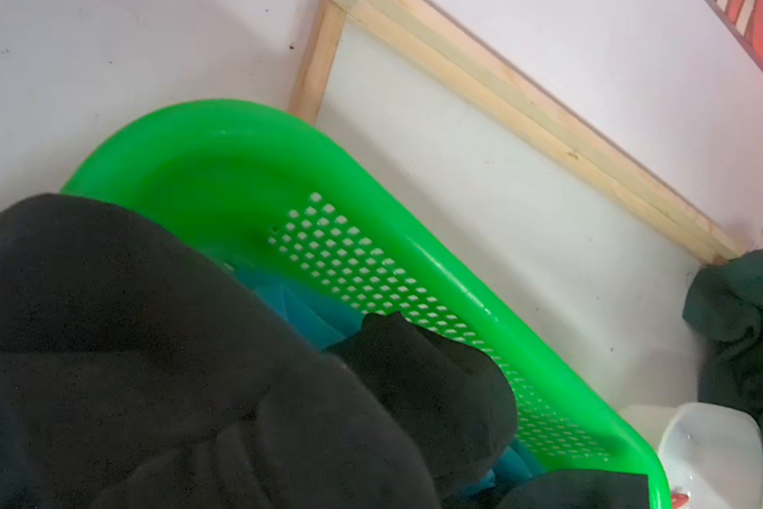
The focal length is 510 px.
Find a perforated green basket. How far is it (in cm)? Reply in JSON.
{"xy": [246, 183], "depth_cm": 21.8}
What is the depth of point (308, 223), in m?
0.243
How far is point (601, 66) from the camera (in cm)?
43.3
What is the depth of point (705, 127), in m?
0.516
